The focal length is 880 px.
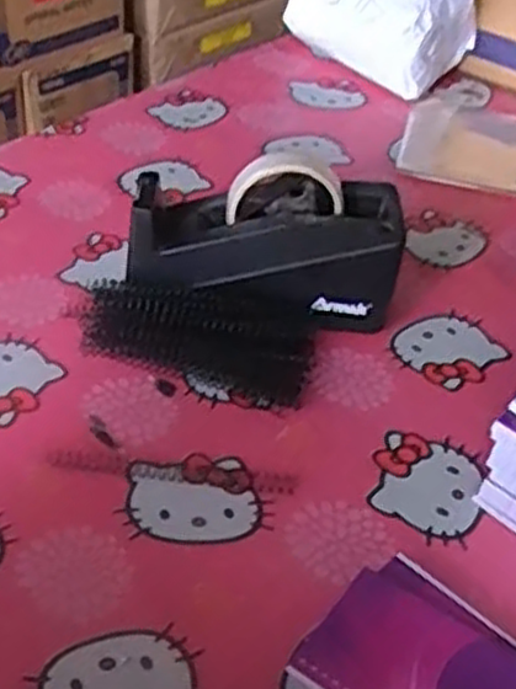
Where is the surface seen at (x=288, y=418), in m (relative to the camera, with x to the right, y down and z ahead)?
(0.021, 0.053, 0.618)

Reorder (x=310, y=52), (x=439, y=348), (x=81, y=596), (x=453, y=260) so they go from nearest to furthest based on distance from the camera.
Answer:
1. (x=81, y=596)
2. (x=439, y=348)
3. (x=453, y=260)
4. (x=310, y=52)

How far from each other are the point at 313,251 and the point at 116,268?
0.576 ft

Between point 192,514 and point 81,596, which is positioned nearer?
point 81,596

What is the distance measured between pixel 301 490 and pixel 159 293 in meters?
0.190

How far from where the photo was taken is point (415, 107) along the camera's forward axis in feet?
3.361

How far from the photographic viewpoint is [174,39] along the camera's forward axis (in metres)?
2.586

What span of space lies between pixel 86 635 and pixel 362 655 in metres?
0.148

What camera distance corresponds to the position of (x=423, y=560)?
21.26 inches

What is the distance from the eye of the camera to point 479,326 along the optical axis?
0.727m

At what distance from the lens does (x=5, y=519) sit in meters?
0.521

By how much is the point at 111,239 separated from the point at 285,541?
0.346 metres

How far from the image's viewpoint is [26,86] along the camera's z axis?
86.44 inches

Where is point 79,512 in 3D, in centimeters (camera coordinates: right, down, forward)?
(-11.0, 10.4, 53.1)

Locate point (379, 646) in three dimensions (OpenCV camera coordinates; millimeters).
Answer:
(63, 157, 456)

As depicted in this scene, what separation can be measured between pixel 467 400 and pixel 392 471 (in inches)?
3.87

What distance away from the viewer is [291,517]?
55.1 cm

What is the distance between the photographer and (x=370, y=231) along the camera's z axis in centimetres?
64.7

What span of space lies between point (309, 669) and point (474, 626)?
97 millimetres

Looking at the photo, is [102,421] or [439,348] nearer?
[102,421]

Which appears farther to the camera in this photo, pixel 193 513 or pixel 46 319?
pixel 46 319

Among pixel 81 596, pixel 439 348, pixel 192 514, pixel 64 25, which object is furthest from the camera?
pixel 64 25

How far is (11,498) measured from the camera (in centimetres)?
53.4
